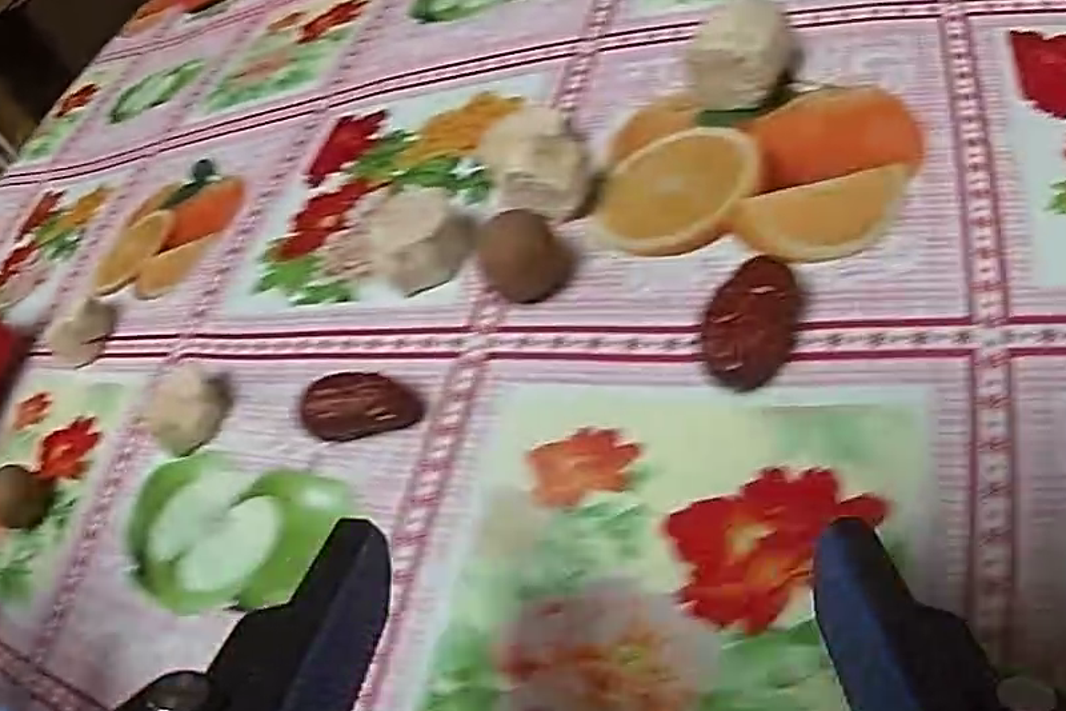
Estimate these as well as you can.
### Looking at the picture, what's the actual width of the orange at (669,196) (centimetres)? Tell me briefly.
Around 4.7 centimetres, I'd say.

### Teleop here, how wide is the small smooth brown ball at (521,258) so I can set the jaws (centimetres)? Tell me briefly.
I'd say 2.0 centimetres.

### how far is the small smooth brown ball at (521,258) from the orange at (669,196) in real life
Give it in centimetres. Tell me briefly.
I get 4.4 centimetres.

